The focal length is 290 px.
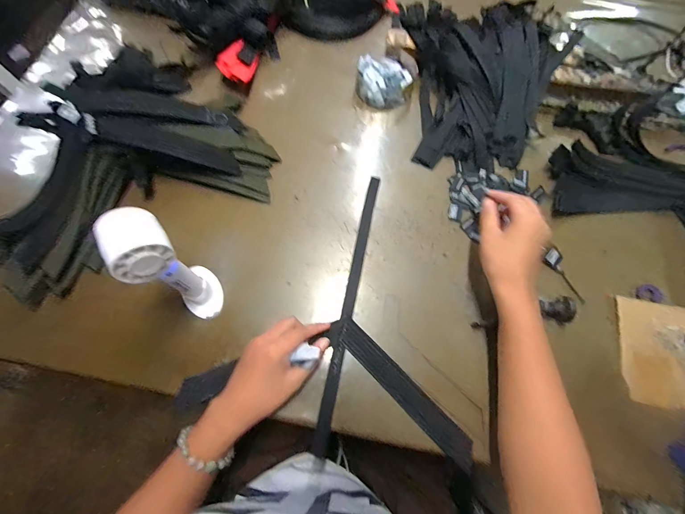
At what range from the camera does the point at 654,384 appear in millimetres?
363

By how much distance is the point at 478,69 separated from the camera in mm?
464

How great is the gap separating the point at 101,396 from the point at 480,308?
0.53 meters

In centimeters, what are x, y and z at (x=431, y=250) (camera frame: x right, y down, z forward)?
(12.7, -0.9, 41.8)

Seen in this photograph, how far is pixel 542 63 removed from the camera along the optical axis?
0.47 m

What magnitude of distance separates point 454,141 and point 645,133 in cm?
31.9

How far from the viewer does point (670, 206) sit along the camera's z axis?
0.44 metres

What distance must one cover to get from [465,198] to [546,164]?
151 millimetres

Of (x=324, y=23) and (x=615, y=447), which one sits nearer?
(x=615, y=447)

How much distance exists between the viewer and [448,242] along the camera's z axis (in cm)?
42.3

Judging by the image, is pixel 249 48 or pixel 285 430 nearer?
pixel 285 430

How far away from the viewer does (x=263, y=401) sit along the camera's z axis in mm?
313

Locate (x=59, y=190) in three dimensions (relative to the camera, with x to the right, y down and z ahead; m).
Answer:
(-0.379, -0.089, 0.395)

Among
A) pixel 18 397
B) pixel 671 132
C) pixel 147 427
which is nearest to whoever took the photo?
pixel 18 397

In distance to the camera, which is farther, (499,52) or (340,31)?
(340,31)

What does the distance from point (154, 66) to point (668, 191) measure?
0.84 metres

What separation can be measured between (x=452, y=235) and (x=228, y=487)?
0.47m

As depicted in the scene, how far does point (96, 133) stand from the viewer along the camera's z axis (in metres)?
0.38

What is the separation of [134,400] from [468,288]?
50.0cm

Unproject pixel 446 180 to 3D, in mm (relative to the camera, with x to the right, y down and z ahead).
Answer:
(160, -118, 456)

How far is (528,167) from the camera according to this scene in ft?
1.52

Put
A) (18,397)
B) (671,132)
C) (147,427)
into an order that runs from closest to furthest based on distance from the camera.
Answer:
1. (18,397)
2. (147,427)
3. (671,132)

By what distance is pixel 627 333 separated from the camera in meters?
0.38
